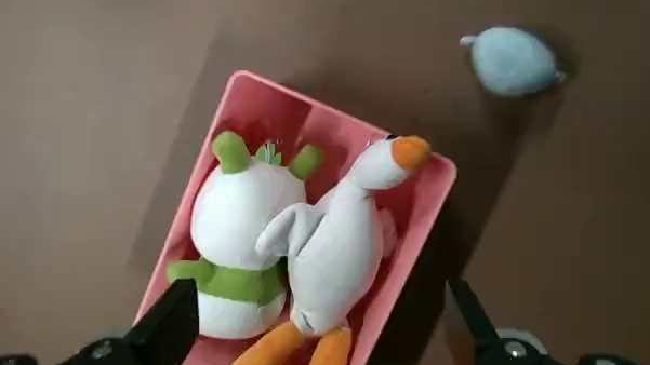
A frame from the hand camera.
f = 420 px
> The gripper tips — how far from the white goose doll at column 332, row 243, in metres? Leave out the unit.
0.28
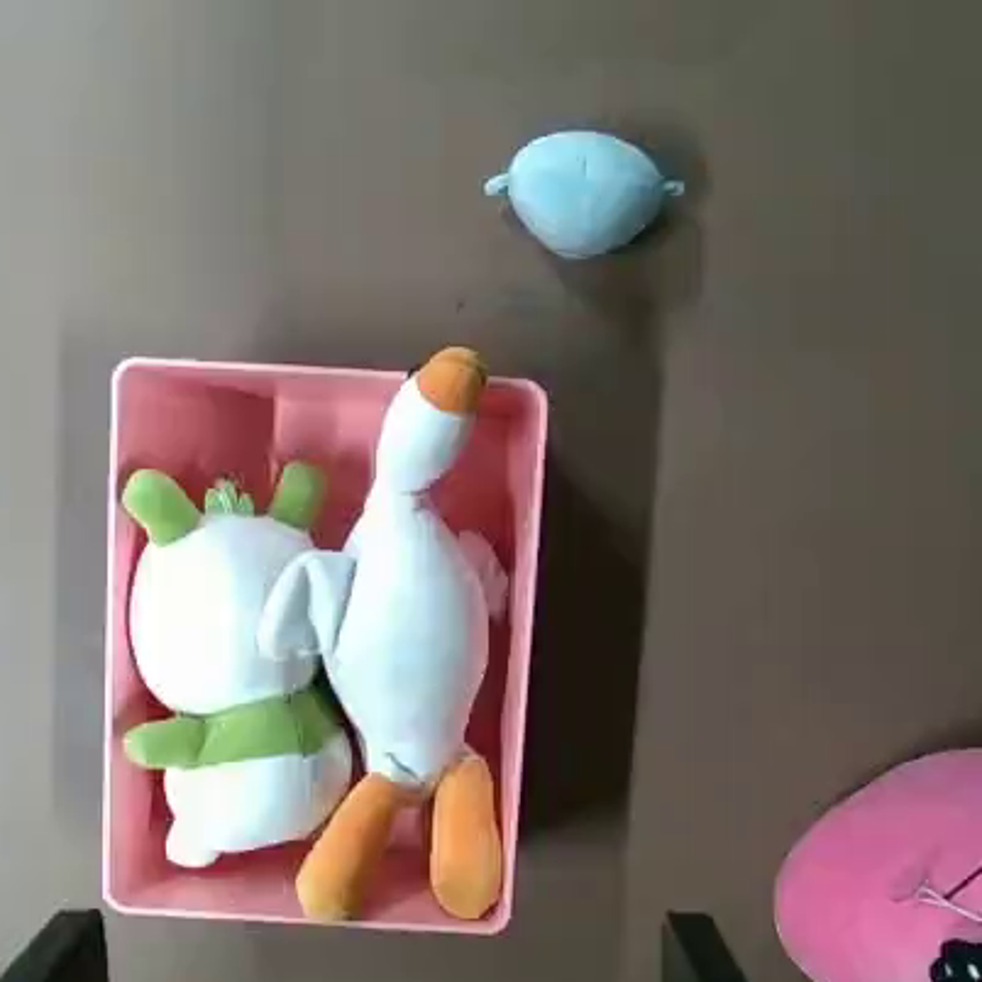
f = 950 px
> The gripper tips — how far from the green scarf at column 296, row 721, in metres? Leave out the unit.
0.40
